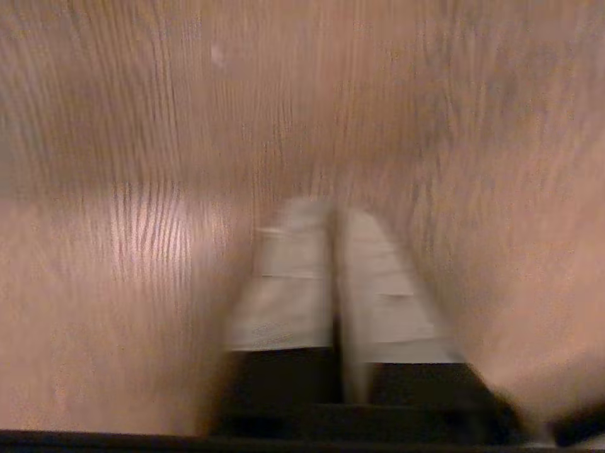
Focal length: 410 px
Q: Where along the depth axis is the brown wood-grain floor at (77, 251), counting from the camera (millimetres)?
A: 409 millimetres.
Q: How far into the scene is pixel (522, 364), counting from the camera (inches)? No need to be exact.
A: 32 inches.
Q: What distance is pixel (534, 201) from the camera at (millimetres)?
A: 624 millimetres.
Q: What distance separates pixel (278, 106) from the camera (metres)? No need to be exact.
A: 0.42 metres.
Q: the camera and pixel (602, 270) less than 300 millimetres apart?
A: No.
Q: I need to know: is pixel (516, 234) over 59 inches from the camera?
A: No.
